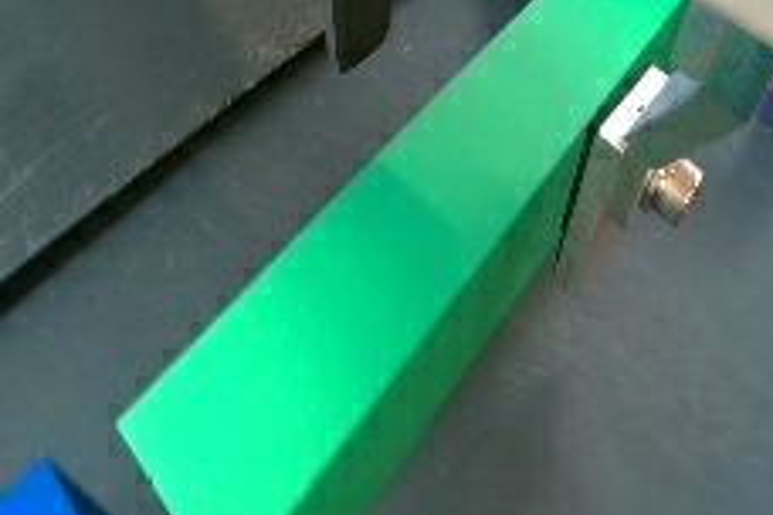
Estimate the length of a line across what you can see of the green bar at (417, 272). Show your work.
Physical span ~ 5.4 cm
Edge pixels: (326, 206), (494, 328)
Apparent span = sqrt((494 - 326)**2 + (328 - 206)**2) = 208 px
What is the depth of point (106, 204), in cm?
18.0
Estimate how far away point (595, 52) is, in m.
0.16
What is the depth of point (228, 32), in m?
0.19
